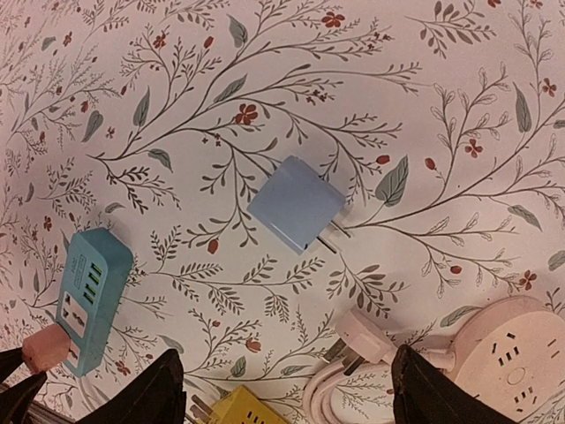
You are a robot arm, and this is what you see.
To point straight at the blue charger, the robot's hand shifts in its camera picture up.
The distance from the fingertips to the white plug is 7.9 centimetres.
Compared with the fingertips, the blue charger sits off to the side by 0.6 centimetres right.
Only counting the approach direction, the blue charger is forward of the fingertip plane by 8.7 centimetres.
